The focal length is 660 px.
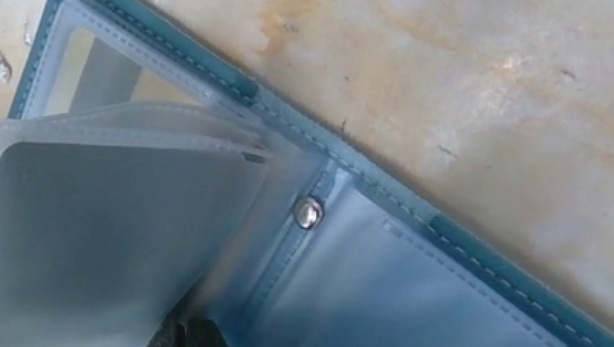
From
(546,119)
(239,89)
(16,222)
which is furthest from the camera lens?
(239,89)

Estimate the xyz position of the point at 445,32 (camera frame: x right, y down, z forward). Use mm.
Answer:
(23, -24, 122)

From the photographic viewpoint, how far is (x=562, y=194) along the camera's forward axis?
0.12 meters

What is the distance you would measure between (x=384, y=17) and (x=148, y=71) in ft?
0.17

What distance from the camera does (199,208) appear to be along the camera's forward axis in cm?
12.6

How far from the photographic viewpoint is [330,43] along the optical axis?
0.13 meters

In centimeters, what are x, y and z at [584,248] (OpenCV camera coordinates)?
(4.6, 1.3, 11.7)

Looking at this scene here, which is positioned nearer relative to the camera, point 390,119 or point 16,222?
point 16,222

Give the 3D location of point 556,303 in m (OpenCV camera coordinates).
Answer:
(0.042, 0.022, 0.118)

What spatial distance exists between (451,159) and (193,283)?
0.06 meters

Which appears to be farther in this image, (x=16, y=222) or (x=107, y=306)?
(x=107, y=306)

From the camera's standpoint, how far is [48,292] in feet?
0.36

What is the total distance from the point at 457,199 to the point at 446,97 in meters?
0.02

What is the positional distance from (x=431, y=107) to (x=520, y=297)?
0.120 feet

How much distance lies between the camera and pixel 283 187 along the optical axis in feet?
0.44

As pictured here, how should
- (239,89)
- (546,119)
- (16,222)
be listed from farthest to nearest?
1. (239,89)
2. (546,119)
3. (16,222)

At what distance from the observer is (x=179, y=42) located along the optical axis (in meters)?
0.14

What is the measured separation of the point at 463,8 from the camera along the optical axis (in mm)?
120

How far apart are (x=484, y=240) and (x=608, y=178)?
0.86 inches

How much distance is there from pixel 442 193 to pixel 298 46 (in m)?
0.04

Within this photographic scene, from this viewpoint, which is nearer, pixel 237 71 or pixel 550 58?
pixel 550 58

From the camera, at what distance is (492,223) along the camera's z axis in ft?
0.40

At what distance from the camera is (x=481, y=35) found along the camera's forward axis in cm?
12.0
